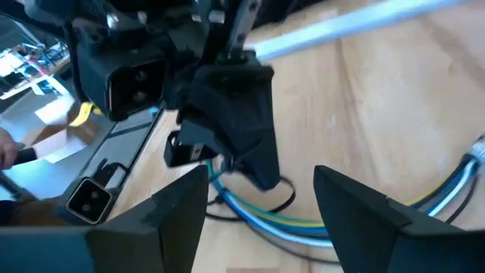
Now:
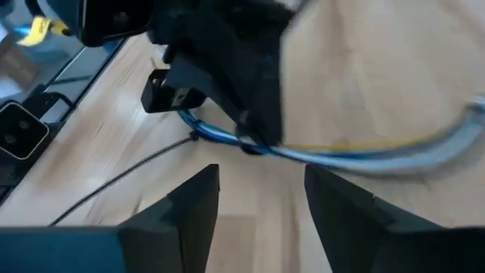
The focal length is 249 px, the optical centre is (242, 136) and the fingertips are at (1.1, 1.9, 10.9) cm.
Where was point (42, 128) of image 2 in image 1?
[107, 196]
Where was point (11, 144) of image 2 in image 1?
[87, 211]
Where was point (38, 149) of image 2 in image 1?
[104, 213]
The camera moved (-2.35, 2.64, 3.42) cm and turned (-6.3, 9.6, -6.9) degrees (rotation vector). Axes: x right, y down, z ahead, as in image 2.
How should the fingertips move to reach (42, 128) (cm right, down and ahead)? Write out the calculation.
Same point in image 1: (107, 196)
Lens distortion: small
Corrected for the turn = (107, 196) rotated by (6.3, -9.6, 6.9) degrees = (45, 152)
Shift in y = 152 - 128 = 24 px
Pixels from centre = 152 - 136 = 16 px
Depth = (focal length · move down - pixels from centre · move ahead) / shift = (249 · 2.64 - 16 · 3.42) / 24 = (657.36 - 54.72) / 24 = 602.64 / 24 = 25.1 cm
Right of the camera ≈ -20.5 cm
Down from the camera ≈ -0.8 cm
From the fingertips = (right, down, depth) - fingertips = (-20.5, -0.8, 25.1) - (1.1, 1.9, 10.9) = (-21.6, -2.7, 14.2) cm
If I closed now, would that point be between the fingertips? no
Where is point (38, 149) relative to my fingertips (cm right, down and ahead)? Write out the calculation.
Same point in image 1: (104, 213)
Lens distortion: small, but the point shifts too little to triangulate reliably
Depth ≈ 24.5 cm
Right of the camera ≈ -20.4 cm
Down from the camera ≈ 1.3 cm
From the fingertips = (right, down, depth) - fingertips = (-20.4, 1.3, 24.5) - (1.1, 1.9, 10.9) = (-21.5, -0.6, 13.6) cm
If I closed now, would that point be between the fingertips? no
